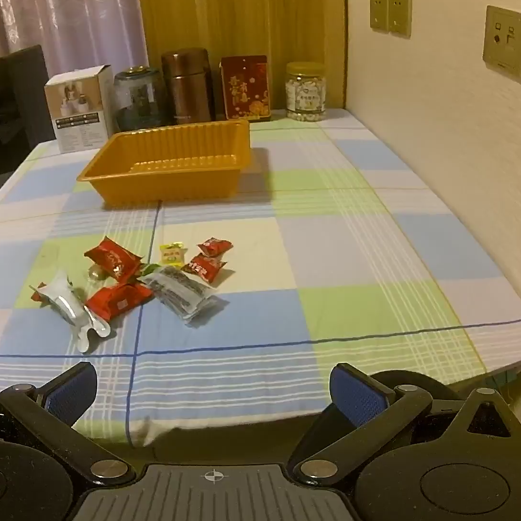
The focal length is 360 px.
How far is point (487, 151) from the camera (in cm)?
36.8
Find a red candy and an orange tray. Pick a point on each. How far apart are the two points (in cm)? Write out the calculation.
Red candy: at (109, 256), depth ≈ 41.4 cm
Orange tray: at (127, 159), depth ≈ 68.0 cm
Difference across the image ≈ 22.2 cm
Depth difference = 68.0 - 41.4 = 26.6 cm
Straight-line distance = sqrt(difference across the image^2 + depth difference^2) = sqrt(22.2^2 + 26.6^2) = 34.6 cm
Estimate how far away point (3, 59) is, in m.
0.744
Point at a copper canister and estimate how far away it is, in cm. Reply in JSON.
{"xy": [186, 66], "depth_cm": 69.8}
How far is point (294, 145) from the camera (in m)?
0.685
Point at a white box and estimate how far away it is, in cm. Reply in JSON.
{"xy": [80, 96], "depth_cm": 69.0}
